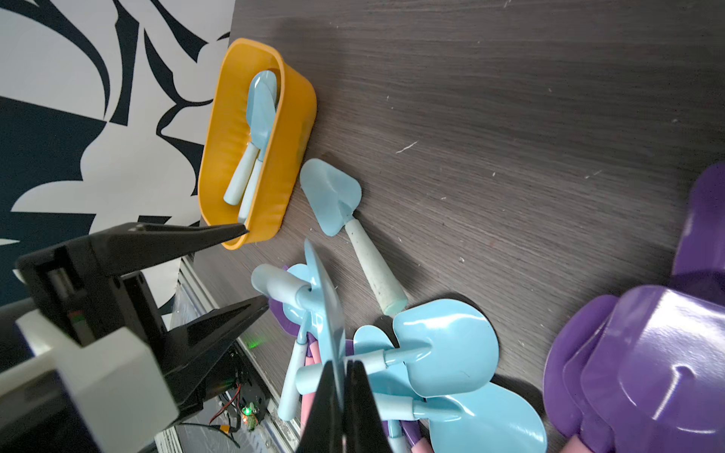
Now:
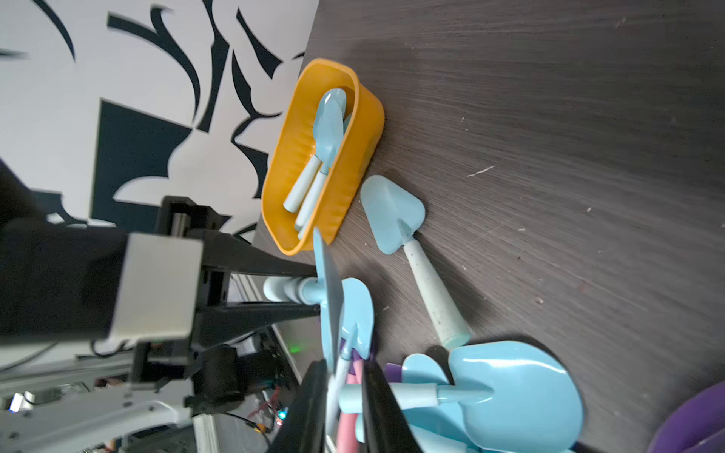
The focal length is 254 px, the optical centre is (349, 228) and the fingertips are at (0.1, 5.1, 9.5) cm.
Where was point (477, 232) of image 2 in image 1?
[408, 205]
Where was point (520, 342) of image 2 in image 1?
[449, 299]
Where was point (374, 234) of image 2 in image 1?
[317, 218]
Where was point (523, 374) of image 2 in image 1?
[453, 327]
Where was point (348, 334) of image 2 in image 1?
[302, 319]
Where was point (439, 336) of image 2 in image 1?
[380, 305]
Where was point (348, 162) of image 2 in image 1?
[283, 148]
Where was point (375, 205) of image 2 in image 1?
[316, 189]
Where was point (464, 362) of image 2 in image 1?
[405, 325]
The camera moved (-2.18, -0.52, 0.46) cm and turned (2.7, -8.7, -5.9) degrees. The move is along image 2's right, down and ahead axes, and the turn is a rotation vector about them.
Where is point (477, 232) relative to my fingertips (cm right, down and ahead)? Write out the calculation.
Match in image 1: (408, 205)
Lens distortion: small
Without the rotation = (408, 205) rotated by (-2.7, 8.7, 5.9) degrees = (452, 225)
Disparity in x = 452 − 477 = -25 px
Pixels from centre = 452 − 349 = 103 px
Depth = (focal length × move right − pixels from centre × move ahead) / disparity = (254 × (-2.18) − 103 × 0.46) / (-25) = (-553.72 − 47.38) / (-25) = -601.1 / (-25) = 24.0 cm
Right of the camera = (x − centre x) × depth / focal length = (477 − 349) × 24.0 / 254 = 12.1 cm
Down from the camera = (y − centre y) × depth / focal length = (232 − 228) × 24.0 / 254 = 0.4 cm
Offset = (right, down, depth) − fingertips = (12.1, 0.4, 24.0) − (0.1, 5.1, 9.5) = (12.0, -4.7, 14.5) cm
Would the fingertips close on that exact spot? no
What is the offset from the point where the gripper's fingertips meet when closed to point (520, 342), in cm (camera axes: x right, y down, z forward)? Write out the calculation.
Match in image 1: (449, 299)
Lens distortion: small
Without the rotation = (449, 299) rotated by (-2.7, 8.7, 5.9) degrees = (489, 331)
Disparity in x = 489 − 520 = -31 px
Pixels from centre = 489 − 349 = 140 px
Depth = (focal length × move right − pixels from centre × move ahead) / disparity = (254 × (-2.18) − 140 × 0.46) / (-31) = (-553.72 − 64.4) / (-31) = -618.12 / (-31) = 19.9 cm
Right of the camera ≈ 13.5 cm
Down from the camera ≈ 8.4 cm
Offset = (right, down, depth) − fingertips = (13.5, 8.4, 19.9) − (0.1, 5.1, 9.5) = (13.4, 3.3, 10.4) cm
Would the fingertips close on that exact spot? no
